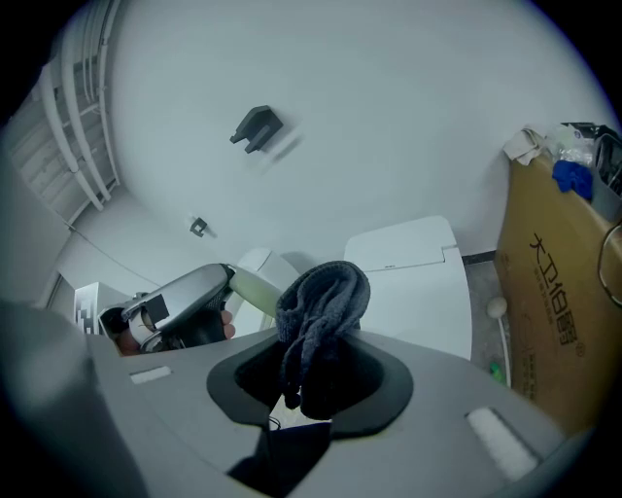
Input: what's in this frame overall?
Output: A fisheye view of a small white-walled room, with a gripper in the foreground, a white lidded fixture, a large cardboard box and some wall-mounted fittings.
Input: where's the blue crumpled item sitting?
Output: It's on top of the big brown cardboard box on the right.
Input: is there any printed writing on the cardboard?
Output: Yes, dark characters.
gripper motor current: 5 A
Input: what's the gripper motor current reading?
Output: 5 A
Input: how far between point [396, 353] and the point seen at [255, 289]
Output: Around 0.119 m.
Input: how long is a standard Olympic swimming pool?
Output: An Olympic pool is 50 metres long.
